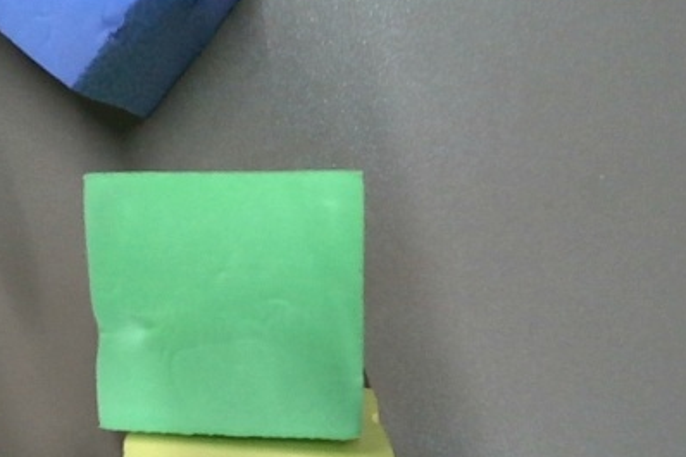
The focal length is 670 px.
The estimated depth of the green cube at <226, 276> from the camera is 0.145 m.
Side to side, the width of the green cube at <226, 276> is about 0.059 m.
